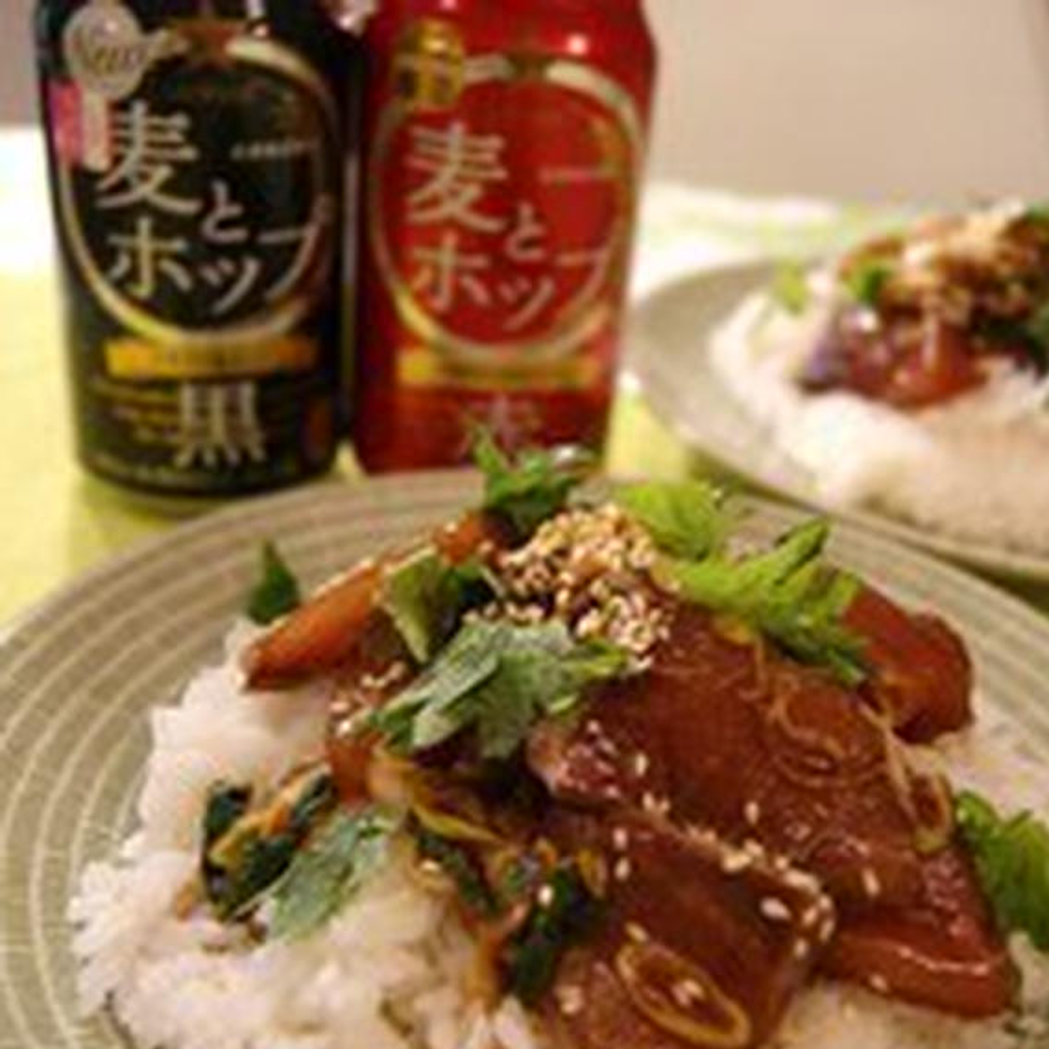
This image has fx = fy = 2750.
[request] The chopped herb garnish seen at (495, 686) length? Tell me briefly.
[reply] Probably 4.1 cm.
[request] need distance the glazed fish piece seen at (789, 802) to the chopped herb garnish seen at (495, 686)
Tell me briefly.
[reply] Estimated: 5.1 cm.
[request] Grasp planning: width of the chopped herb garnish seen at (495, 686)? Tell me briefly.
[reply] Looks like 2.2 cm.
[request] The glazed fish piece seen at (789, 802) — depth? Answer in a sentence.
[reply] It's 44.3 cm away.
